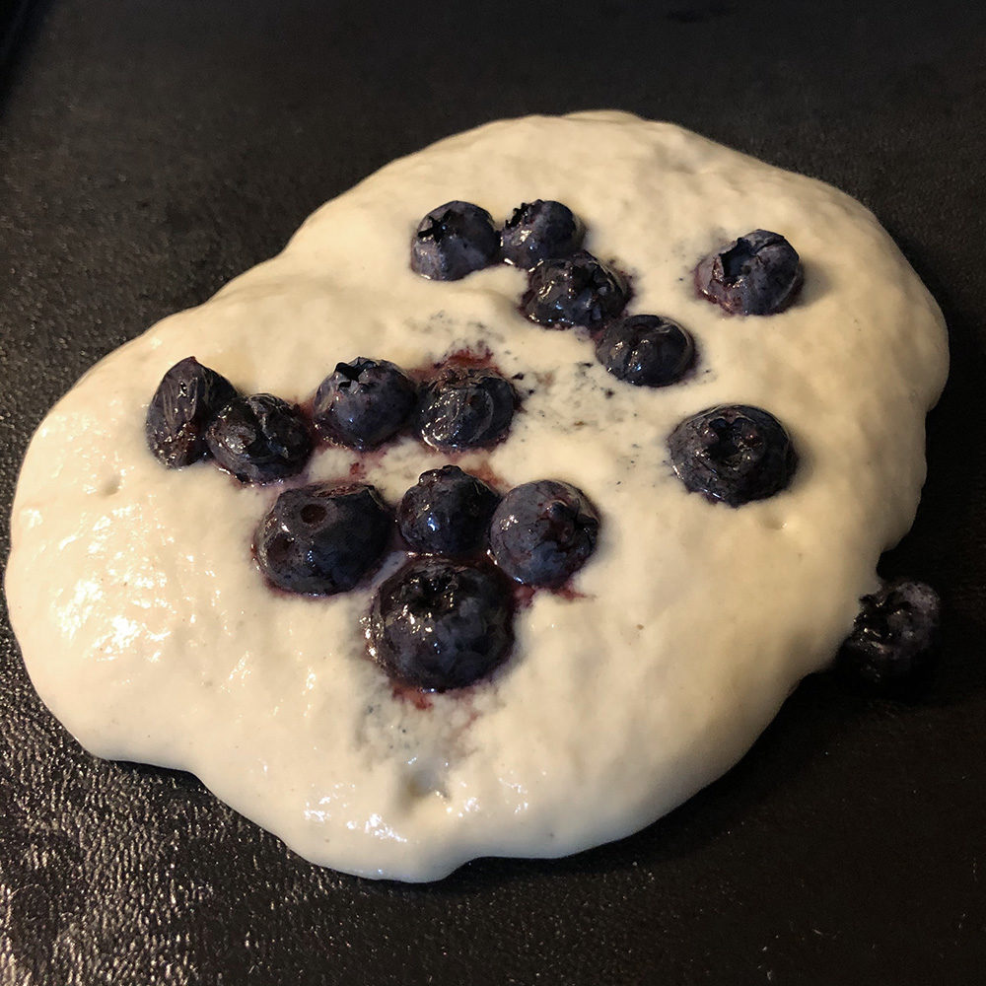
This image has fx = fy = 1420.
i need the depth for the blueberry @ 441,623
It's roughly 15.3 cm from the lens.
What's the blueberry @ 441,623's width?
I'd estimate 1.6 cm.
